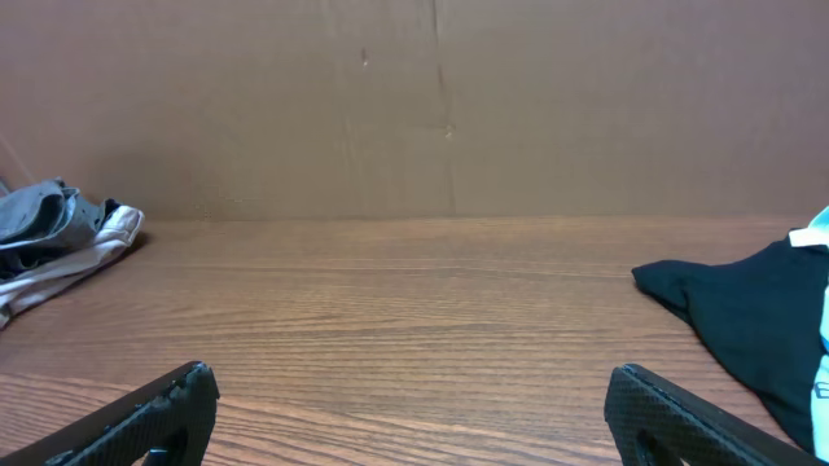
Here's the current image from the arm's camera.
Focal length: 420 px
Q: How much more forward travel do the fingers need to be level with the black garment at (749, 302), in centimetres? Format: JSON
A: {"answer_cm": 22.5}
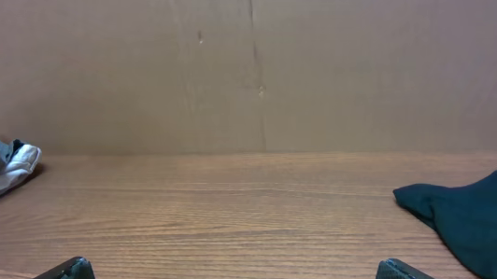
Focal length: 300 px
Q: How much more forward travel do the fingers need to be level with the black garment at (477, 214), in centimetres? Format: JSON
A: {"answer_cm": 22.4}
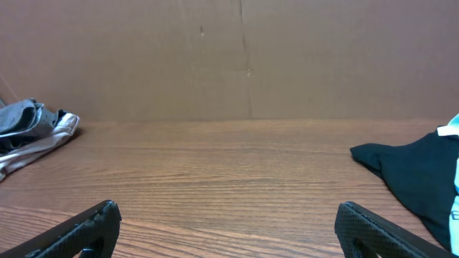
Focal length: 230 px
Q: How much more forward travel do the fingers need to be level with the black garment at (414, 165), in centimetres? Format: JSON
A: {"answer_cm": 22.7}
